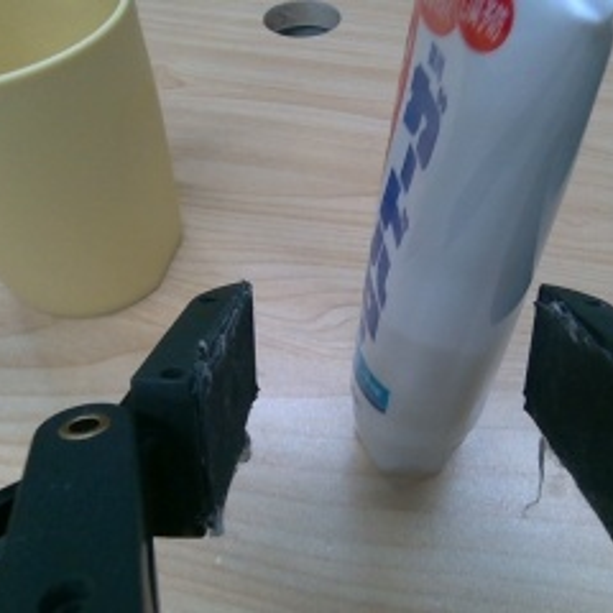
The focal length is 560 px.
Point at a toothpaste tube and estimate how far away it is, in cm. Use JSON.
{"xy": [504, 57], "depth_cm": 6.9}
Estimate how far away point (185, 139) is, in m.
0.280
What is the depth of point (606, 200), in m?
0.252
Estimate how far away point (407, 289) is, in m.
0.107
